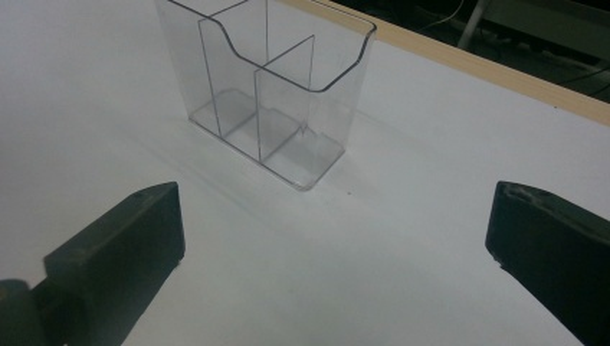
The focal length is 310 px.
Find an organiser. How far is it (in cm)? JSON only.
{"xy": [295, 105], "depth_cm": 17.0}
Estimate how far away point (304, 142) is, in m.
0.187
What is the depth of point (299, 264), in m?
0.190
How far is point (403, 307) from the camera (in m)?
0.178
